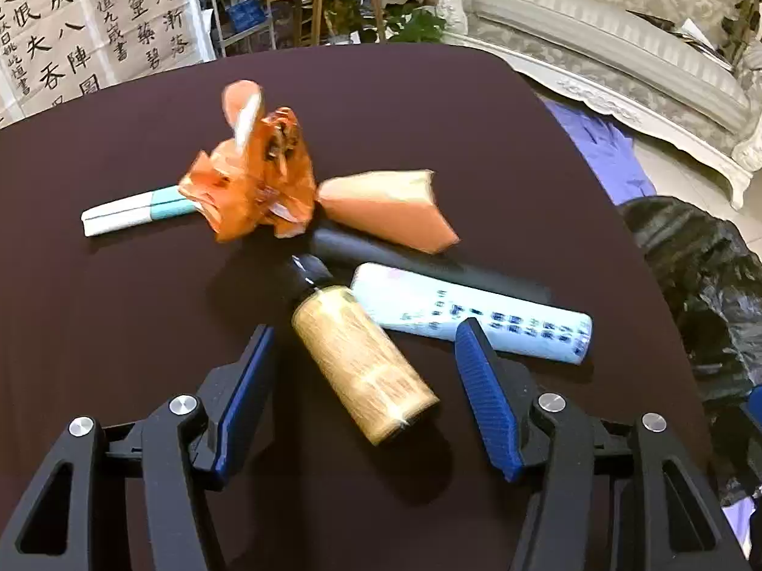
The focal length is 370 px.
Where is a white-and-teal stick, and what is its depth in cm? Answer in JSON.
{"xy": [137, 213], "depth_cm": 16.5}
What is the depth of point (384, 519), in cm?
9.0
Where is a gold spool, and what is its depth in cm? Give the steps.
Pixel: (361, 365)
Endpoints: (328, 384), (389, 338)
Apparent span = sqrt((389 - 328)^2 + (384 - 338)^2) = 76 px
True span: about 2.3 cm
Distance from the camera = focal length * true span / apparent span = 370 * 2.3 / 76 = 11.2 cm
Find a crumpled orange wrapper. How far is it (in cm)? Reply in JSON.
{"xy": [255, 186], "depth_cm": 12.2}
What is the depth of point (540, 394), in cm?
7.5
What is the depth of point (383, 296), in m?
0.131
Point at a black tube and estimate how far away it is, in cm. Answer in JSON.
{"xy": [404, 259], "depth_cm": 14.2}
